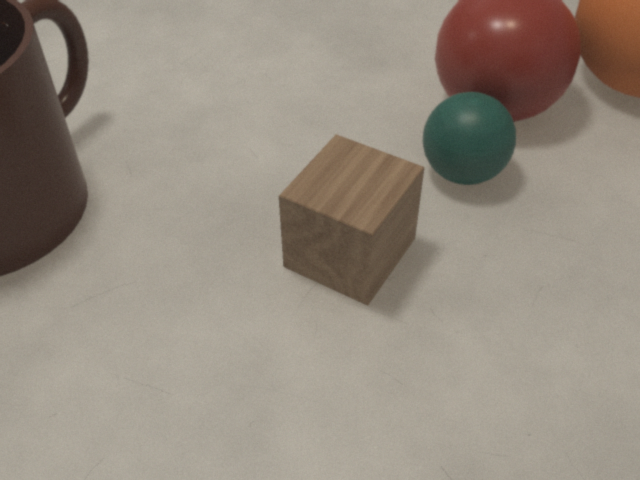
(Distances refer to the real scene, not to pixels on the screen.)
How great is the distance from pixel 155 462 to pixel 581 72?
0.312m

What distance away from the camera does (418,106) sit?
1.273 feet

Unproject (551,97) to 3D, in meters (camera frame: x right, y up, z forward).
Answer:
(0.112, 0.069, 0.348)

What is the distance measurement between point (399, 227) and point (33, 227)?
0.153 m

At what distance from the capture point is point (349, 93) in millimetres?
397

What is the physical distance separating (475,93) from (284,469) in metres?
0.185

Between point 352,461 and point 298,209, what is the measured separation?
0.312 feet

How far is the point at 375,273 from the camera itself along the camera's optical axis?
0.287 meters

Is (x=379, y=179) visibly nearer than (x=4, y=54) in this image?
Yes

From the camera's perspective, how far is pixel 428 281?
305mm

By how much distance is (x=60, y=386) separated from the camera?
27.1 cm

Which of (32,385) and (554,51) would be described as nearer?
(32,385)

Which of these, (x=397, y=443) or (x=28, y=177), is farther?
(x=28, y=177)

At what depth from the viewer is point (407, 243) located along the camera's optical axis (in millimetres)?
312

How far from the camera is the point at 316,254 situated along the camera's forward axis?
0.955 ft

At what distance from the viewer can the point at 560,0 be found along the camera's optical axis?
0.346 metres

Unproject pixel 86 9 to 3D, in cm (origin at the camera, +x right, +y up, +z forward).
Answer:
(-15.0, 14.8, 46.1)
